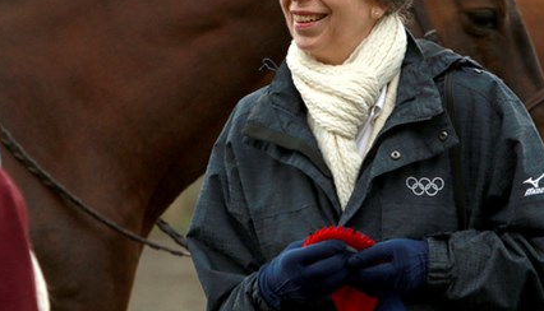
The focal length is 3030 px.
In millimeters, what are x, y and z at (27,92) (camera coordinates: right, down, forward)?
(-670, -173, 8284)

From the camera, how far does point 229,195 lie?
5771 mm

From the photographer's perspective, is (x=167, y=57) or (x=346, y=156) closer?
(x=346, y=156)

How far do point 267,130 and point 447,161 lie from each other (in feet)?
1.14

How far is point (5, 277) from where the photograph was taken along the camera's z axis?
4028 mm

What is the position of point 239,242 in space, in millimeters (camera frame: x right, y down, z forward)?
(-62, 167, 5764)

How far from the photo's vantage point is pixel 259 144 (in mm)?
5746

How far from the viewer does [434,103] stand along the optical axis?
18.4 feet

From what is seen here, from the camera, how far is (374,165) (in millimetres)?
5553

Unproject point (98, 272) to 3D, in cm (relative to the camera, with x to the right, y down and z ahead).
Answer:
(-46, 31, 813)

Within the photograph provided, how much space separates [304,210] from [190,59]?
3032 mm

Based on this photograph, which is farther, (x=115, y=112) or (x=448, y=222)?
(x=115, y=112)

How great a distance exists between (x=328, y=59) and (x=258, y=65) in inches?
107

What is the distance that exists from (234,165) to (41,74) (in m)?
2.62

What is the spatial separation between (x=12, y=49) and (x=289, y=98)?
8.76 feet

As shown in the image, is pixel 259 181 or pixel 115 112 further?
pixel 115 112

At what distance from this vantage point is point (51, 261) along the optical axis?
7.99 m

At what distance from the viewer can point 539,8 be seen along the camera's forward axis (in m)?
13.3

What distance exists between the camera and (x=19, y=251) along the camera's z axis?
4.06 metres

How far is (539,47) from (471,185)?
7.55 m

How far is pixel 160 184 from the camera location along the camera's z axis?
8.72m
